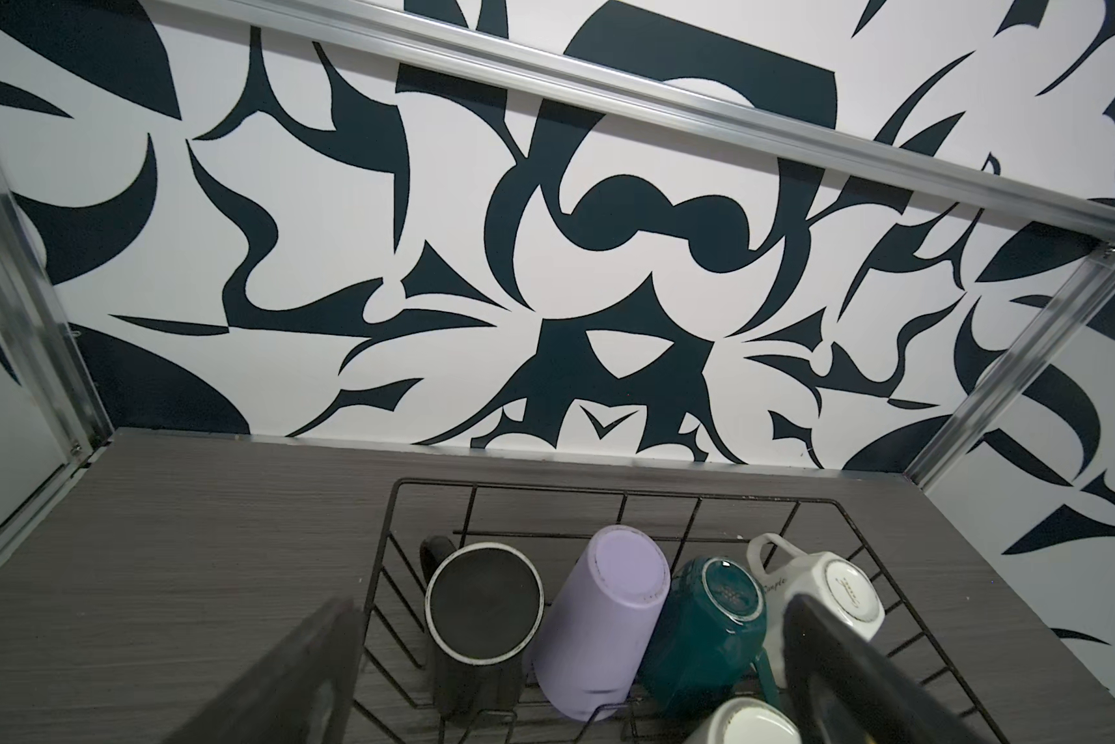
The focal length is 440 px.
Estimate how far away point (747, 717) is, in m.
0.290
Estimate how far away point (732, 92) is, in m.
0.417
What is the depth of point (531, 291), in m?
0.500
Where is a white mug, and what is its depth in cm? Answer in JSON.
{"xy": [821, 576], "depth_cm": 35.6}
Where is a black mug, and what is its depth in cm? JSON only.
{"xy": [483, 593], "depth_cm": 30.1}
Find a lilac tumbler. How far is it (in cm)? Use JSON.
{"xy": [600, 617], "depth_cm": 29.2}
